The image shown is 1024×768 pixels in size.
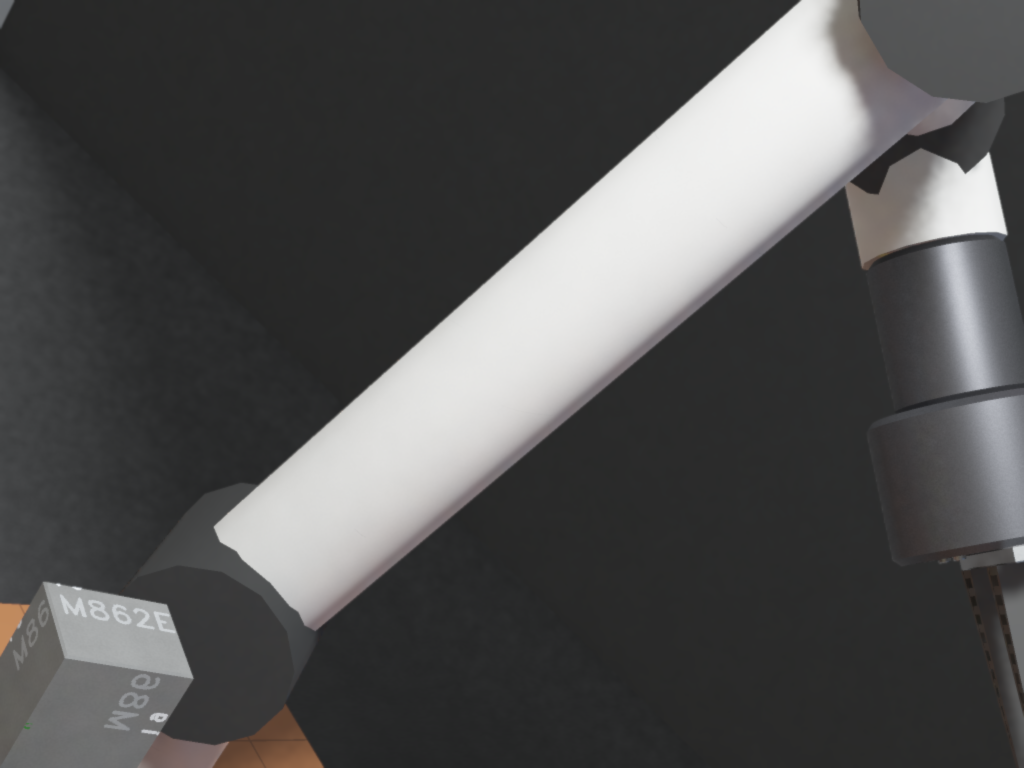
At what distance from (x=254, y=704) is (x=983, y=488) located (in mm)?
284

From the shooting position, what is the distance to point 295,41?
350.2 cm

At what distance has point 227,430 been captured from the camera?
311.0 centimetres

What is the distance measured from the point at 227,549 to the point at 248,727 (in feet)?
0.224

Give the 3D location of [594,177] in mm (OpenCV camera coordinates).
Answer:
(151, -378, 3152)

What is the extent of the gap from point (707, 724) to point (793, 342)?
0.699 m

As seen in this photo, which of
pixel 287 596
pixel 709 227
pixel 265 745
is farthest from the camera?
pixel 265 745

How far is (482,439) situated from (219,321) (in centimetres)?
291.6

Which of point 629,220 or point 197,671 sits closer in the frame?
point 629,220

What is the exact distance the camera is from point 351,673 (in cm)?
267.8

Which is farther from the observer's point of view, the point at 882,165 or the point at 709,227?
the point at 882,165

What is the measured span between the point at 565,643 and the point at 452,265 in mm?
754

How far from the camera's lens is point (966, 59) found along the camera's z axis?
53.8cm

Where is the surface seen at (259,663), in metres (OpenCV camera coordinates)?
(-0.094, 0.104, 0.644)

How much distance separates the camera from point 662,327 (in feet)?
1.984

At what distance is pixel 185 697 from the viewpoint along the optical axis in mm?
653

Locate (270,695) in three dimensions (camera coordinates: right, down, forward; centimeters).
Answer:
(-9.1, 11.7, 64.7)

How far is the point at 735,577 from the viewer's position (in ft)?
9.938

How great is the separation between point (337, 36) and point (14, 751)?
9.876 ft

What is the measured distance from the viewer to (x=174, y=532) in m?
0.677

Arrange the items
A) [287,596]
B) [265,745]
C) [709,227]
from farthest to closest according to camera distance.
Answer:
[265,745] → [287,596] → [709,227]

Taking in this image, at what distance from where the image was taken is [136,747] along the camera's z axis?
1.888 ft

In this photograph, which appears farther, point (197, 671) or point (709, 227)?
point (197, 671)
